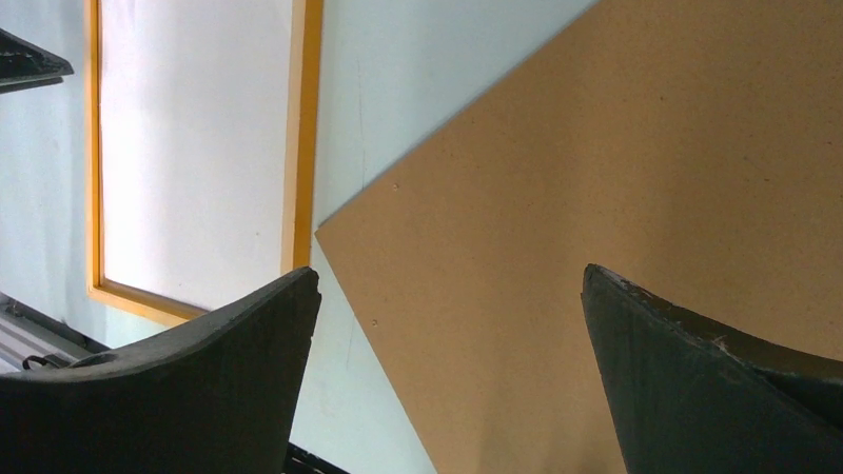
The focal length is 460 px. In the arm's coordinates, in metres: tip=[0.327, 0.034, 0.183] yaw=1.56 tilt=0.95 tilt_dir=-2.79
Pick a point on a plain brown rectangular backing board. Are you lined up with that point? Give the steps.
Plain brown rectangular backing board: pixel (671, 155)
Where the gripper would land if lowered straight down: (560, 244)
Offset right in the image ≈ 0.065 m
Offset up in the image ≈ 0.055 m
Image right, in the arm's axes = (cos(yaw), sin(yaw)) = (cos(1.56), sin(1.56)) = (0.011, 1.000)
Image up, in the arm's axes = (-sin(yaw), cos(yaw)) = (-1.000, 0.011)
Move = offset right × image right + offset up × image up = 0.065 × (0.011, 1.000) + 0.055 × (-1.000, 0.011) = (-0.054, 0.066) m
New position = tip + move = (0.327, 0.034) + (-0.054, 0.066) = (0.273, 0.100) m
Distance to move = √((-0.054)² + 0.066²) = 0.085 m
Lined up (within 0.02 m)? 0.085 ≥ 0.02, so no
